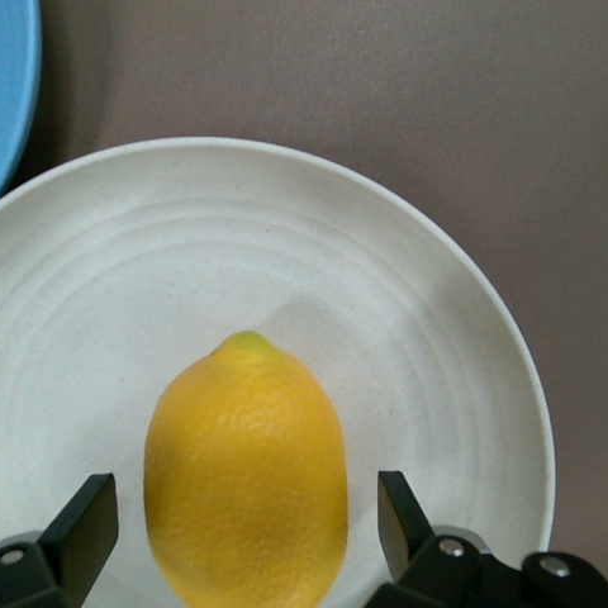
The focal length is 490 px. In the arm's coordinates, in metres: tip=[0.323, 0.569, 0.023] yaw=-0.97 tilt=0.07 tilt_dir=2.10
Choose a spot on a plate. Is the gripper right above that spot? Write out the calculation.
Plate: at (404, 293)
Spot straight below the gripper: (247, 484)
Gap right in the picture ≈ 0.051 m
Gap up in the picture ≈ 0.063 m
Picture right, in the arm's axes = (cos(yaw), sin(yaw)) = (cos(-0.97), sin(-0.97)) = (0.565, -0.825)
Picture up, in the arm's axes = (-sin(yaw), cos(yaw)) = (0.825, 0.565)
Move = gap right × picture right + gap up × picture up = 0.051 × (0.565, -0.825) + 0.063 × (0.825, 0.565) = (0.081, -0.006) m
Target = tip + move = (0.323, 0.569) + (0.081, -0.006) = (0.404, 0.563) m
Distance to move = √(0.081² + (-0.006)²) = 0.081 m
Lined up (within 0.02 m)? 0.081 ≥ 0.02, so no
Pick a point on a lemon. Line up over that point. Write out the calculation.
Lemon: at (246, 475)
Spot straight below the gripper: (247, 484)
Gap right in the picture ≈ 0.004 m
Gap up in the picture ≈ 0.019 m
Picture right, in the arm's axes = (cos(yaw), sin(yaw)) = (cos(-0.97), sin(-0.97)) = (0.565, -0.825)
Picture up, in the arm's axes = (-sin(yaw), cos(yaw)) = (0.825, 0.565)
Move = gap right × picture right + gap up × picture up = 0.004 × (0.565, -0.825) + 0.019 × (0.825, 0.565) = (0.018, 0.007) m
Target = tip + move = (0.323, 0.569) + (0.018, 0.007) = (0.341, 0.576) m
Distance to move = √(0.018² + 0.007²) = 0.019 m
Lined up to begin with (within 0.02 m)? 0.019 < 0.02, so yes
